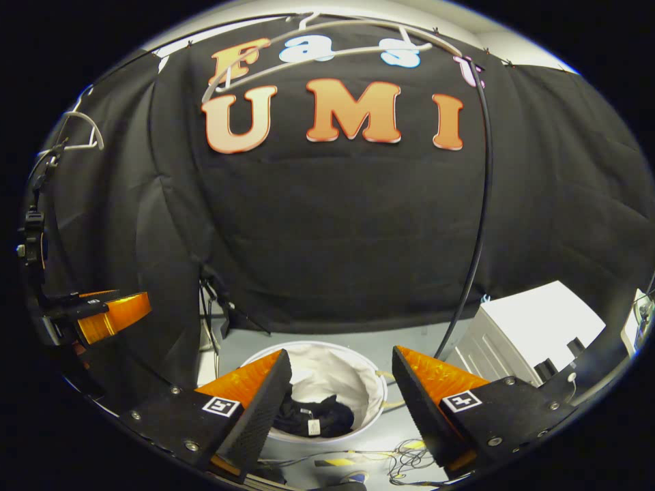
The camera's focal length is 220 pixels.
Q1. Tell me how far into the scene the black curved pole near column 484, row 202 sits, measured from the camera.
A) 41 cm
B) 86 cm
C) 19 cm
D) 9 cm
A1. A

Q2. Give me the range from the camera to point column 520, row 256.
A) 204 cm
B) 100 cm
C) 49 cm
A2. B

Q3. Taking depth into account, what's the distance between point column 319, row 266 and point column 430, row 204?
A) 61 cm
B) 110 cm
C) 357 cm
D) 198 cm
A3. A

